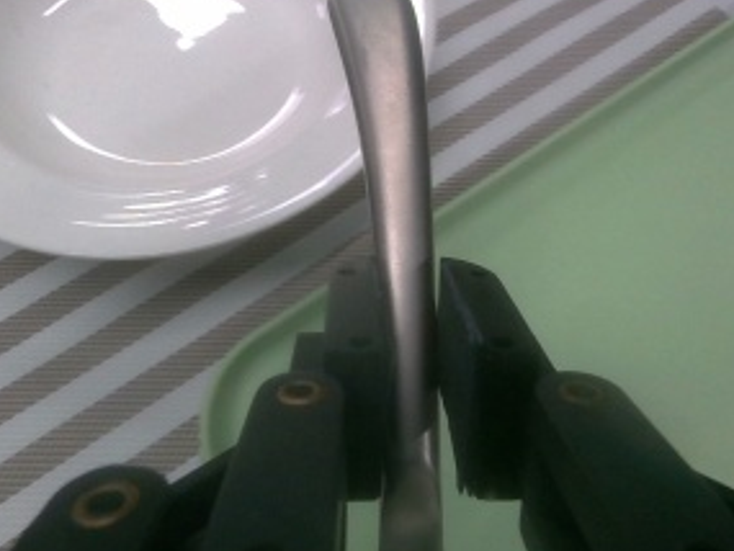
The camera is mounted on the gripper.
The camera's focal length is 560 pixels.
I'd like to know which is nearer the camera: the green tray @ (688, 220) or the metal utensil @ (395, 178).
the metal utensil
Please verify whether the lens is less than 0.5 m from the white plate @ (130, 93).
yes
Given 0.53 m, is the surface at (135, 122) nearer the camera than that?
yes
